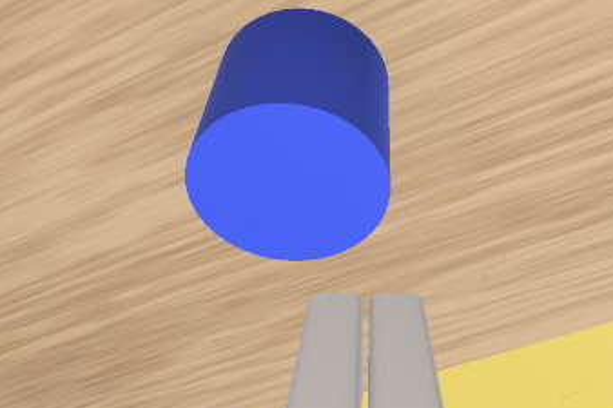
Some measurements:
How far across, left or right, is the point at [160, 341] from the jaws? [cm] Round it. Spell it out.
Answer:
left by seven centimetres
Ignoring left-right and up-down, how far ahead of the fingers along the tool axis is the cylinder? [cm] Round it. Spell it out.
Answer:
four centimetres
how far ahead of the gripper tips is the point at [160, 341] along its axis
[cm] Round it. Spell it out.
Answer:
nine centimetres
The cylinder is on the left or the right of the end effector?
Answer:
left
